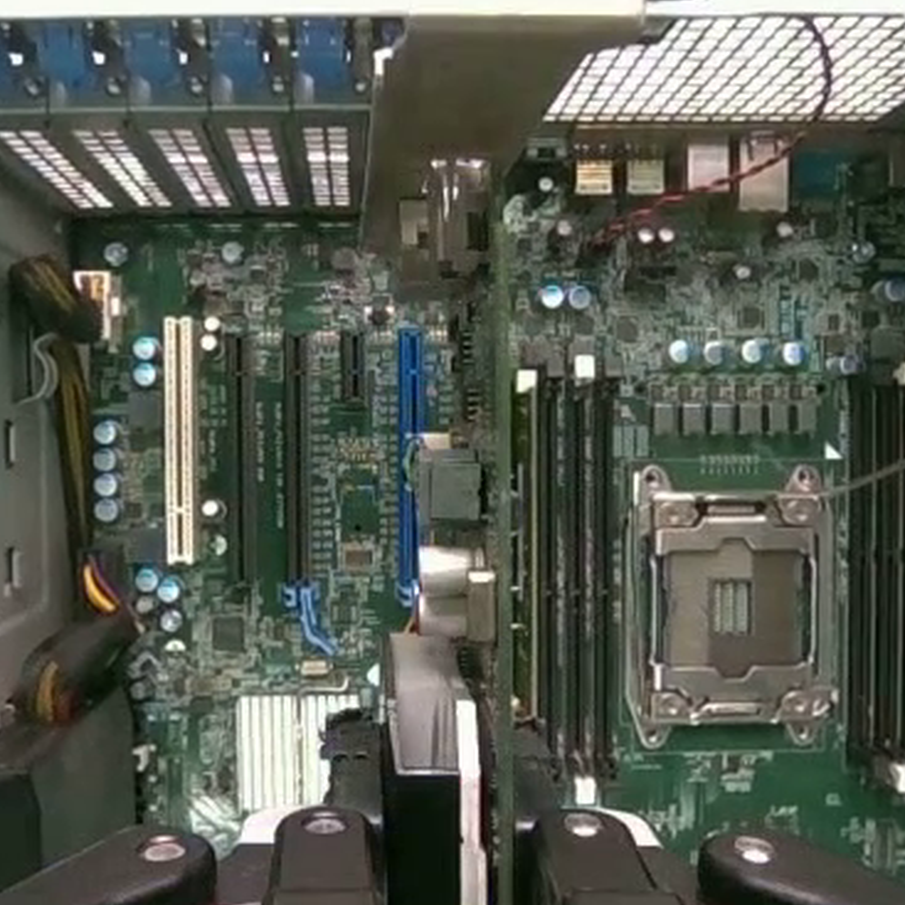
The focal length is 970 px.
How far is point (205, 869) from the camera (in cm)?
10.0
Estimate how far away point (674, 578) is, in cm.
35.1
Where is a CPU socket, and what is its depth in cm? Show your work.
Position in the image: (728, 568)
Endpoints: (728, 490), (731, 722)
Apparent span = √((731 - 728)² + (722 - 490)²) = 232 px
Actual span ≈ 8.4 cm
Distance from the camera = focal length · actual span / apparent span = 970 · 8.4 / 232 = 35.1 cm
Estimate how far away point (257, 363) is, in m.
0.349
